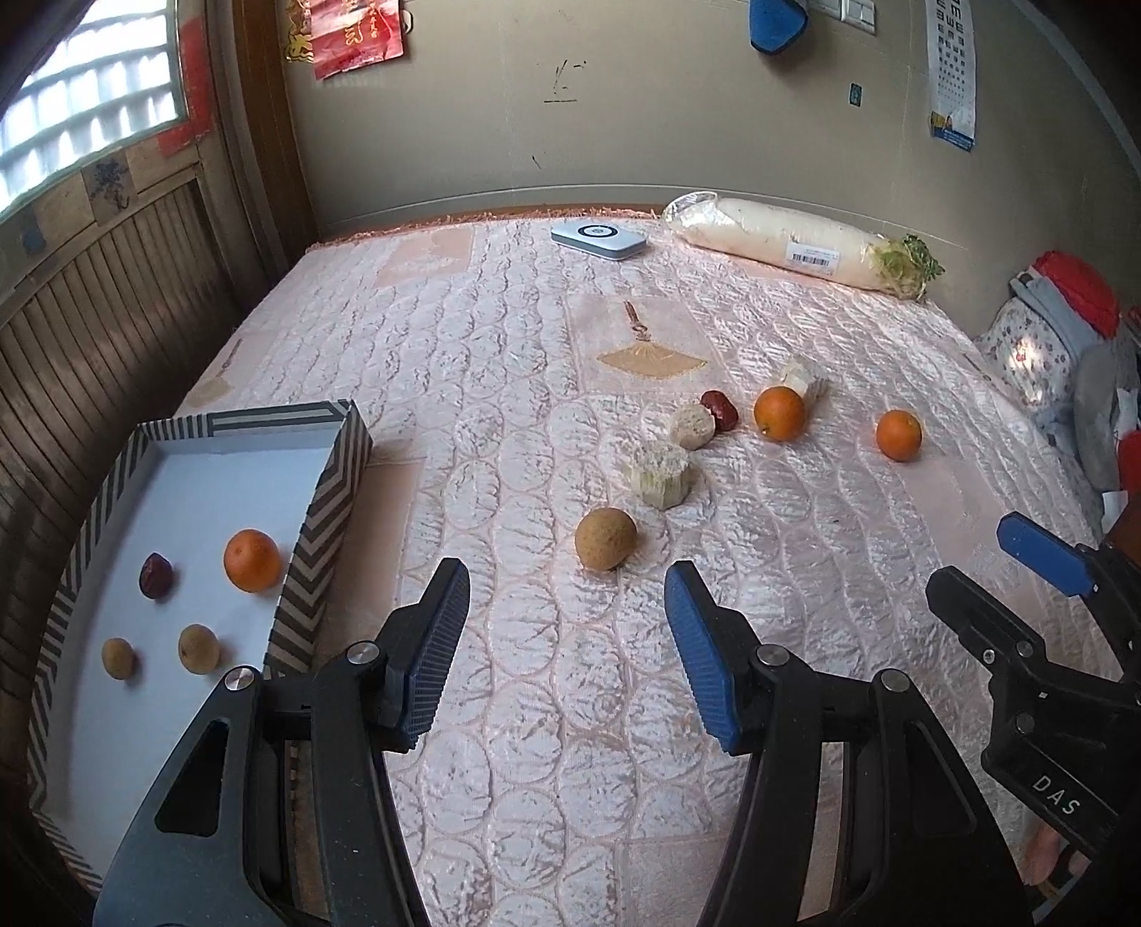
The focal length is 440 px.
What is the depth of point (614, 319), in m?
0.328
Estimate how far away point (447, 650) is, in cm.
9.4
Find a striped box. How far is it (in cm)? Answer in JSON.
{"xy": [324, 500], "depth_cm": 18.5}
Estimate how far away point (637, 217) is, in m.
0.497
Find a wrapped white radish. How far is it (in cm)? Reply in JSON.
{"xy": [792, 243], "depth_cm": 36.4}
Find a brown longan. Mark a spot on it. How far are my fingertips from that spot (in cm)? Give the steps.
Where the fingertips would meet: at (563, 580), depth ≈ 13.1 cm
Brown longan: at (605, 539), depth ≈ 18.1 cm
Ahead = object depth − fingertip depth = 18.1 − 13.1 = 5.0 cm
Right of the fingertips ≈ 1.8 cm
Down from the fingertips ≈ -0.4 cm
Total distance = √(ahead² + right² + down²) = √(5.0² + 1.8² + (-0.4)²) = 5.3 cm
